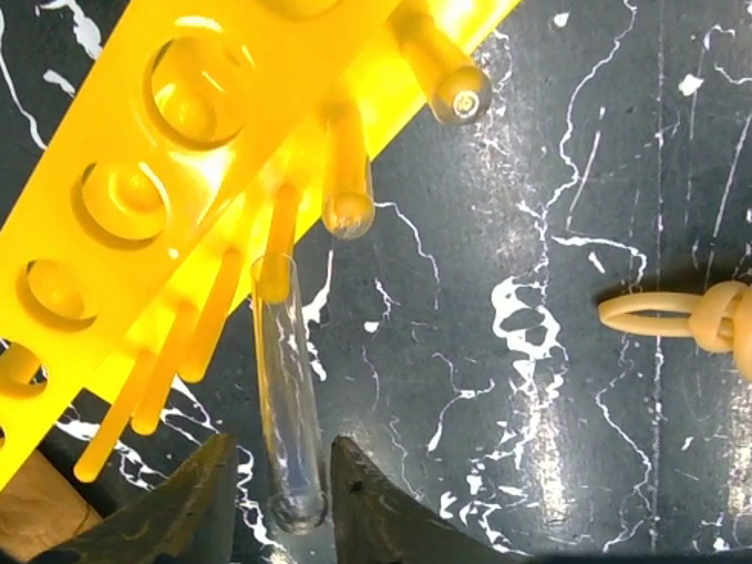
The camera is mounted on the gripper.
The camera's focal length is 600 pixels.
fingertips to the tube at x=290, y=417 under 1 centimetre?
no
